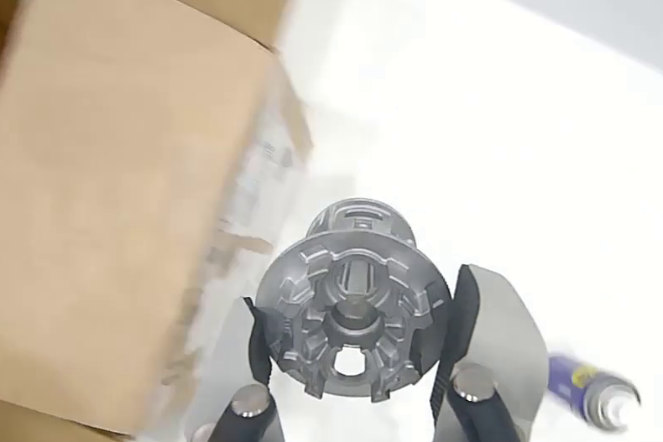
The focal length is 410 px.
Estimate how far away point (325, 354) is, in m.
0.115
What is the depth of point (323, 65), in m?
0.379
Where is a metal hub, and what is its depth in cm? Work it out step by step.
Location: (352, 295)
Edge pixels: (292, 377), (417, 248)
Span in pixels = sqrt((417 - 292)^2 + (377 - 248)^2) = 180 px
Real span ≈ 5.1 cm
Depth = focal length * real span / span in pixels = 410 * 5.1 / 180 = 11.6 cm
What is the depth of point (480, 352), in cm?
9.4
